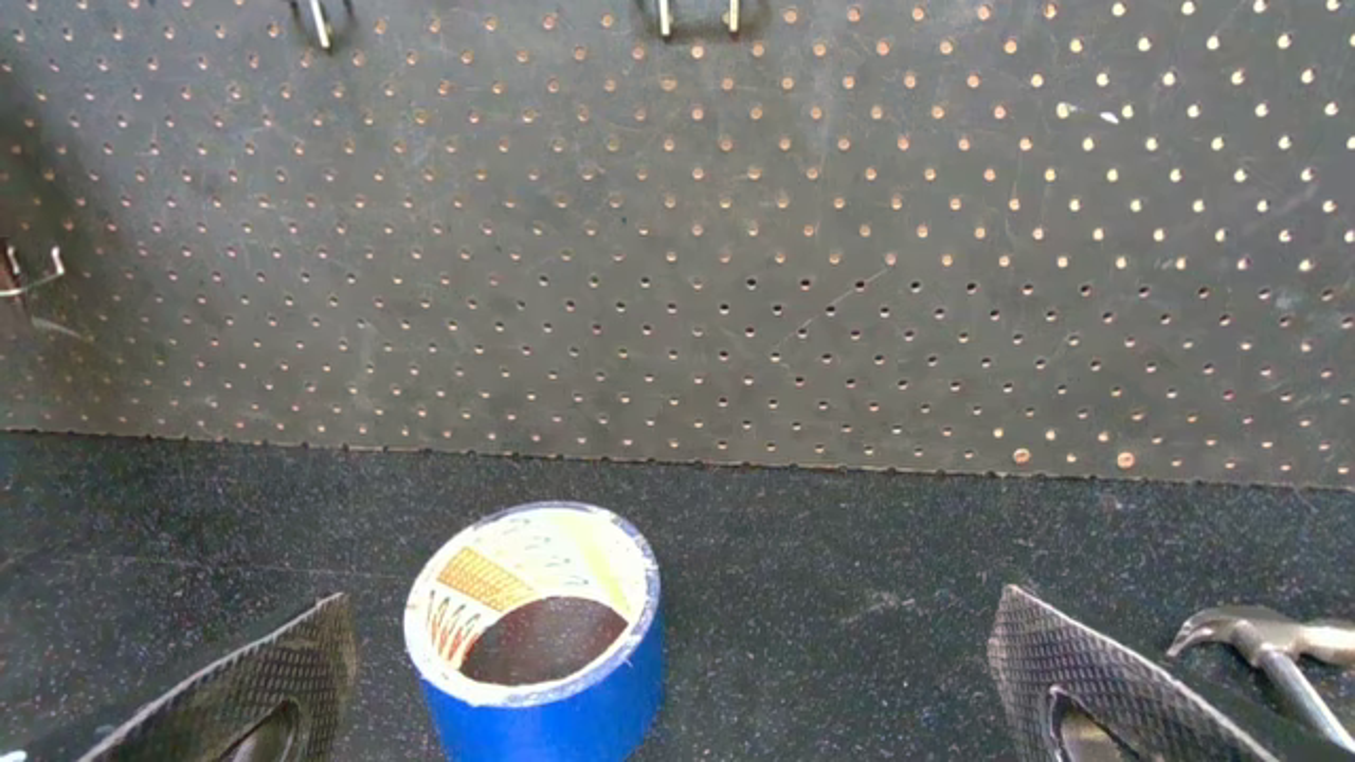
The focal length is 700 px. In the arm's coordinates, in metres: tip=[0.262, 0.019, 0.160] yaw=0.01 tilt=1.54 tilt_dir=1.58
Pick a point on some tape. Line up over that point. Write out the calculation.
Tape: at (553, 710)
Going straight down, the gripper lands: below the picture
Error right in the picture ≈ -0.039 m
Error up in the picture ≈ 0.057 m
Picture right, in the arm's axes = (cos(yaw), sin(yaw)) = (cos(0.01), sin(0.01)) = (1.000, 0.010)
Picture up, in the arm's axes = (-sin(yaw), cos(yaw)) = (-0.010, 1.000)
Move = error right × picture right + error up × picture up = -0.039 × (1.000, 0.010) + 0.057 × (-0.010, 1.000) = (-0.040, 0.057) m
Goal = tip + move = (0.262, 0.019) + (-0.040, 0.057) = (0.222, 0.076) m
Length of the move = √((-0.040)² + 0.057²) = 0.070 m
Lined up already (within 0.02 m)? 0.070 ≥ 0.02, so no
